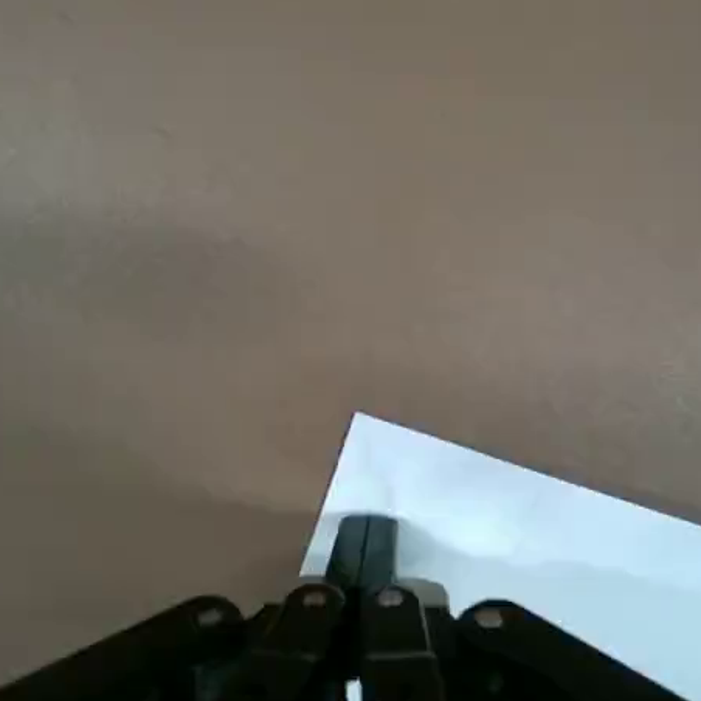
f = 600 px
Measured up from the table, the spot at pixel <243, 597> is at 0.0 cm.
